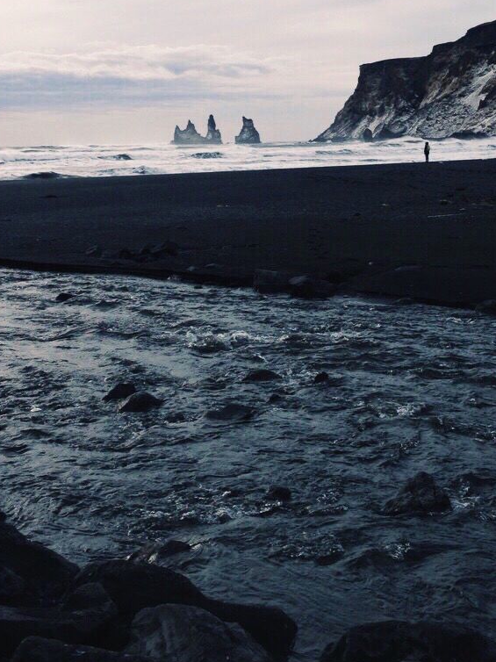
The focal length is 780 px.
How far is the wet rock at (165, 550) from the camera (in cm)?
456.2
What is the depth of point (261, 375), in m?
7.73
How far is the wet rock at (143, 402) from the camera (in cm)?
693.0
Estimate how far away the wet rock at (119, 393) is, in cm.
729.7
